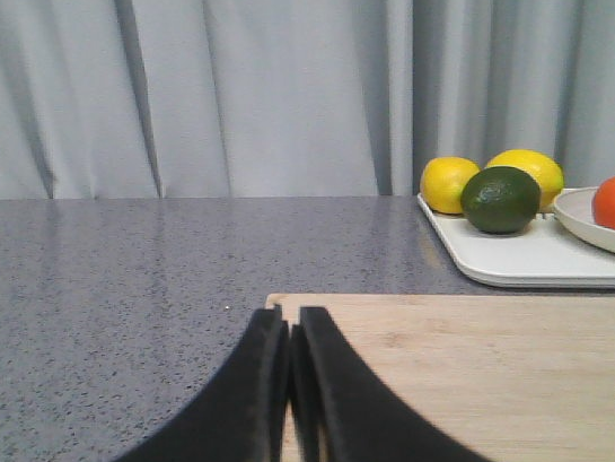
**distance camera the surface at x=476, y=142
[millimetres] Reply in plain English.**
From the viewpoint of this photo, the surface at x=476, y=142 is 729 mm away.

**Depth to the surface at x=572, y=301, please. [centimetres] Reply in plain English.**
From the viewpoint of this photo, the surface at x=572, y=301 is 38.4 cm away.

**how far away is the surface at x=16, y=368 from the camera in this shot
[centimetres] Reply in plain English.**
The z-distance from the camera to the surface at x=16, y=368 is 33.4 cm.

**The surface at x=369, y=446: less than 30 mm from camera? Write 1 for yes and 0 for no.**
0

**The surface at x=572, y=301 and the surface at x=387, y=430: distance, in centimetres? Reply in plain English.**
The segment joining the surface at x=572, y=301 and the surface at x=387, y=430 has a length of 35.4 cm.

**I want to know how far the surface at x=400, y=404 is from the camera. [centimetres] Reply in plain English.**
From where the picture was taken, the surface at x=400, y=404 is about 8.1 cm away.

